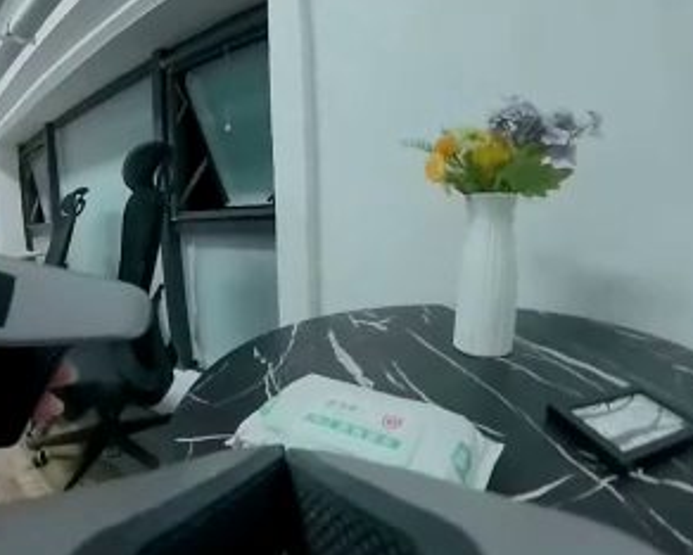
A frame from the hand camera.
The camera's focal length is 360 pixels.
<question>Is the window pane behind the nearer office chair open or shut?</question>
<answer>The window pane is tilted open.</answer>
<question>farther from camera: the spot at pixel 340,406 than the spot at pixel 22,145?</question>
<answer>no</answer>
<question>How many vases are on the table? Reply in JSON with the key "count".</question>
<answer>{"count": 1}</answer>
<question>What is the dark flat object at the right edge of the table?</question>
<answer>A black picture frame</answer>
